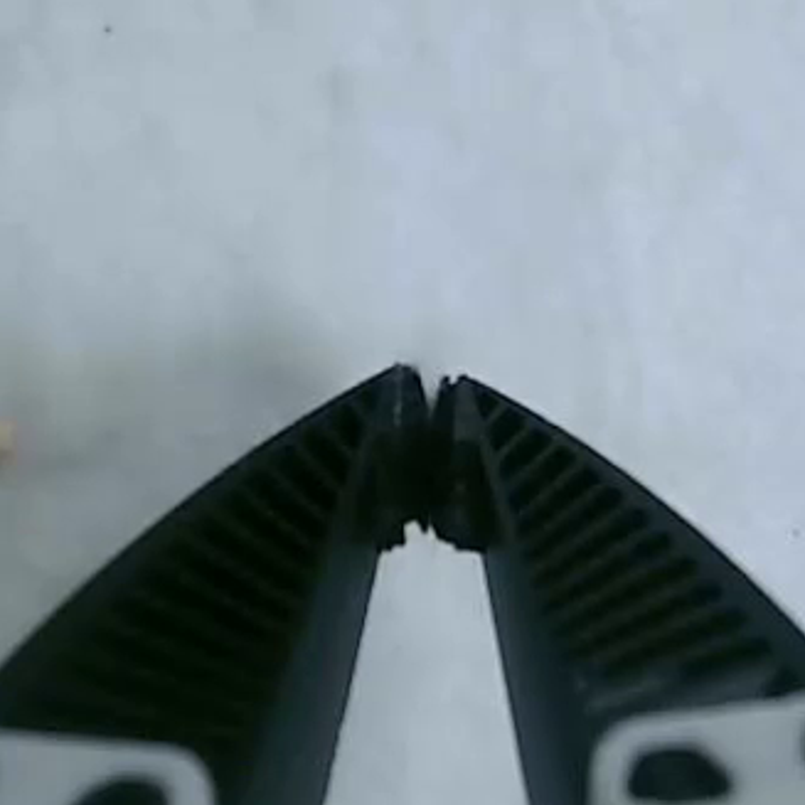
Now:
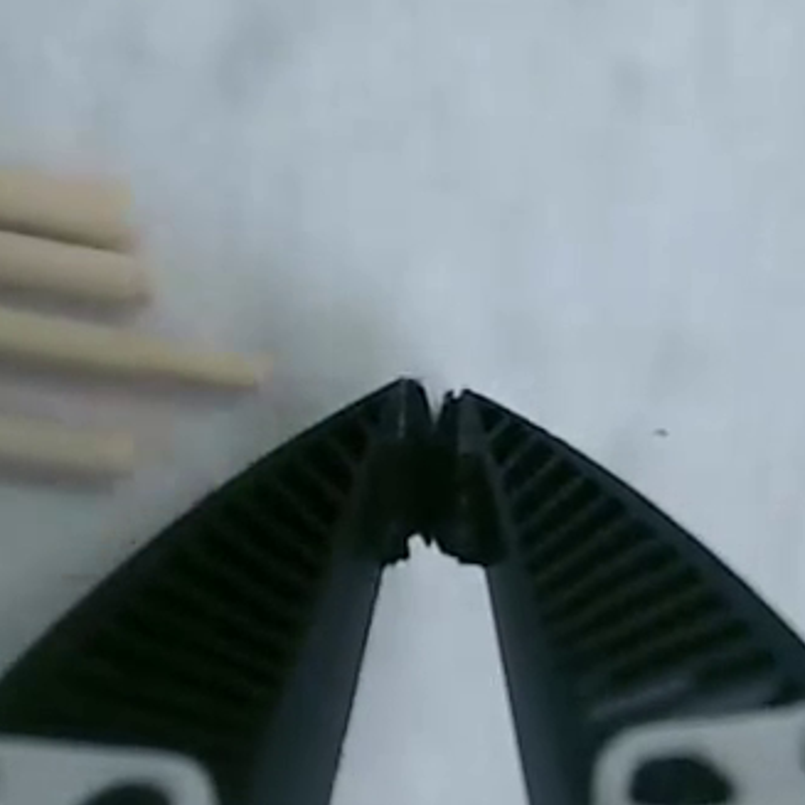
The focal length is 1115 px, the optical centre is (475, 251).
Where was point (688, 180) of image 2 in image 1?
[423, 167]
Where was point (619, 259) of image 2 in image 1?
[368, 256]
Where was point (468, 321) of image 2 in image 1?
[225, 344]
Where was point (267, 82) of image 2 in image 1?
out of view
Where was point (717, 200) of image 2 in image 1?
[456, 181]
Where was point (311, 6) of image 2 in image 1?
[8, 64]
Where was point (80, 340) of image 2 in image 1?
out of view
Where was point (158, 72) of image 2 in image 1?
out of view
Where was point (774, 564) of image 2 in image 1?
hidden
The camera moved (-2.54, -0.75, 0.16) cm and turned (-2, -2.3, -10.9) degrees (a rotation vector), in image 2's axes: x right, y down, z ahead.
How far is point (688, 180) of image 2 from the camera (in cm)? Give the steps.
Same point in image 1: (423, 167)
Lens distortion: small
Corrected for the turn = (423, 167) rotated by (2, 2.3, 10.9) degrees = (488, 124)
Parallax in x = 488 − 688 = -200 px
Pixels from centre = 488 − 475 = 13 px
Depth = (focal length × move right − pixels from centre × move ahead) ÷ parallax = (1115 × (-2.54) − 13 × 0.16) ÷ (-200) = (-2832.1 − 2.08) ÷ (-200) = -2834.18 ÷ (-200) = 14.2 cm
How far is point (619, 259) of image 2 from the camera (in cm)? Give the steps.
Same point in image 1: (368, 256)
Lens distortion: small
Corrected for the turn = (368, 256) rotated by (2, 2.3, 10.9) degrees = (417, 201)
Parallax in x = 417 − 619 = -202 px
Pixels from centre = 417 − 475 = -58 px
Depth = (focal length × move right − pixels from centre × move ahead) ÷ parallax = (1115 × (-2.54) − (-58) × 0.16) ÷ (-202) = (-2832.1 − (-9.28)) ÷ (-202) = -2822.82 ÷ (-202) = 14.0 cm
